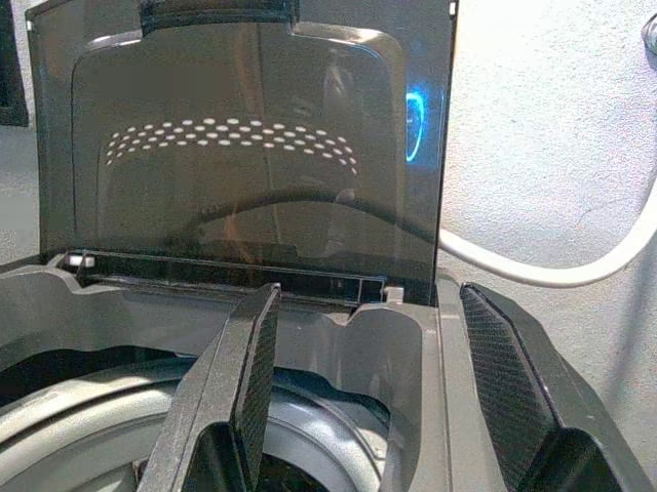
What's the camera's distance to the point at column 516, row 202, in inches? 21.6
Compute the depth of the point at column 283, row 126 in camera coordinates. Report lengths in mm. 404
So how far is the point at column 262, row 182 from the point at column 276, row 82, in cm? 9.7
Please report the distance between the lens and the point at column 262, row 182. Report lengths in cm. 42.1
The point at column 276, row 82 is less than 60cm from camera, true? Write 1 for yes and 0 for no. 1
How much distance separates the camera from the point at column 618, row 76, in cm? 50.2
